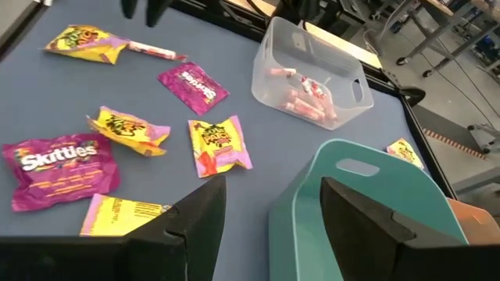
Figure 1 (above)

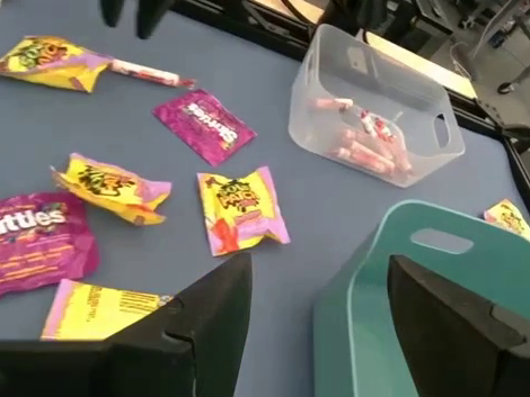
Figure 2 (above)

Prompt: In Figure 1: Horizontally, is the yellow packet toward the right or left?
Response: left

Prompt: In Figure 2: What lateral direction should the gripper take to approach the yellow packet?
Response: left

